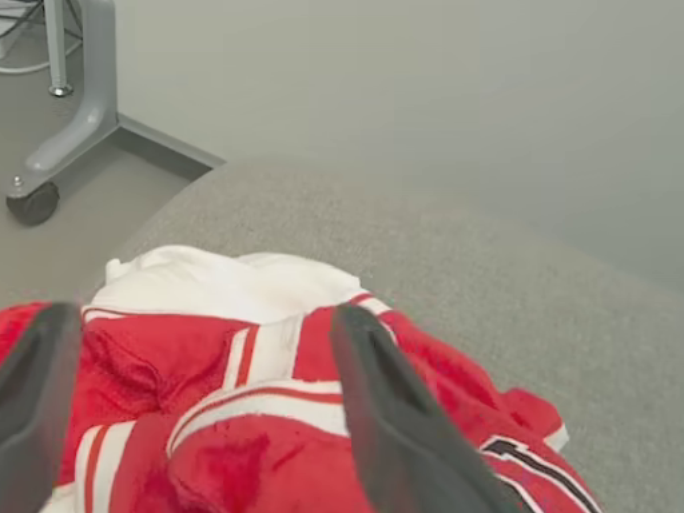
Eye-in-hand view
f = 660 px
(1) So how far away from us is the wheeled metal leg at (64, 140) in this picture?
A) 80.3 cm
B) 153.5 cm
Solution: A)
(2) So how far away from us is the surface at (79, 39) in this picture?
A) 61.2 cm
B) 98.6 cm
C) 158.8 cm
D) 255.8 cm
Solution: B)
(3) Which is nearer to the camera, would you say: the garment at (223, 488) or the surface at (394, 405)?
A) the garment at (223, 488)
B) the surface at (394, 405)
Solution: B)
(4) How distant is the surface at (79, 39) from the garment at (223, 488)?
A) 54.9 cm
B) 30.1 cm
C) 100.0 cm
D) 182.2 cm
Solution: C)
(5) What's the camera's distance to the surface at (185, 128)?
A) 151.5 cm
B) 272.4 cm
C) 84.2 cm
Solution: C)
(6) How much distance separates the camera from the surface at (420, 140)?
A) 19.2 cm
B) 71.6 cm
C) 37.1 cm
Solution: B)
